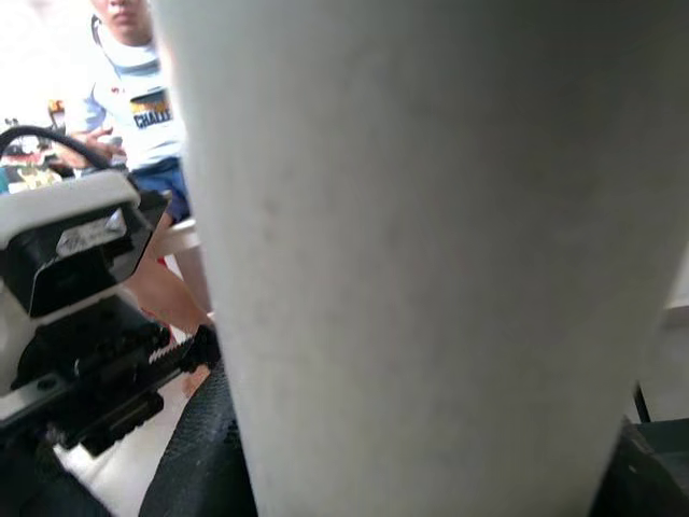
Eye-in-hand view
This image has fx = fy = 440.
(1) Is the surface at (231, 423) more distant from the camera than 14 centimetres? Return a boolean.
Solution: False
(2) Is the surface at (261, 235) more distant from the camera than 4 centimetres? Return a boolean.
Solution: True
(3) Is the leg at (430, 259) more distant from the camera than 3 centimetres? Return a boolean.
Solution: True
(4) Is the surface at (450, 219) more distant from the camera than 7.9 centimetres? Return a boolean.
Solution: False
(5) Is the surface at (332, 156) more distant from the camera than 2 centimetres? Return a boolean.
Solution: True
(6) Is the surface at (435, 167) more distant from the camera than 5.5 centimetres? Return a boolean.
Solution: False
